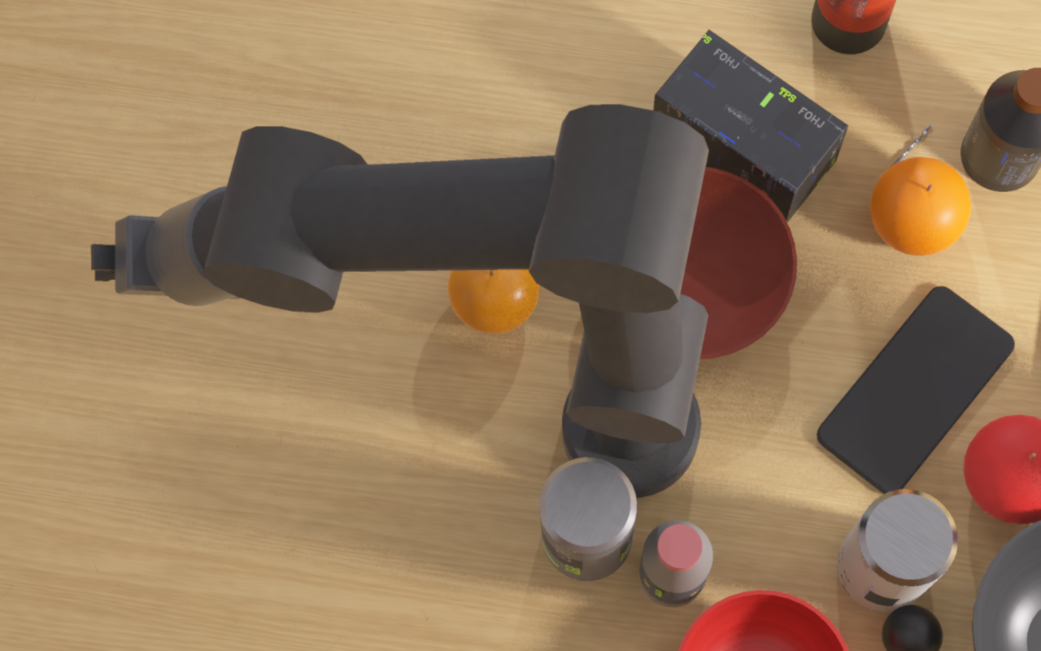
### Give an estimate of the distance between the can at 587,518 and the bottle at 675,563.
0.07 meters

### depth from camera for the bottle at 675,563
1.30 meters

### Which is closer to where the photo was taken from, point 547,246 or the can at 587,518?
point 547,246

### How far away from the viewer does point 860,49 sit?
1.52 meters

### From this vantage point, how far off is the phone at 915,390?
1.44 meters

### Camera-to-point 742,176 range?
1.46 meters

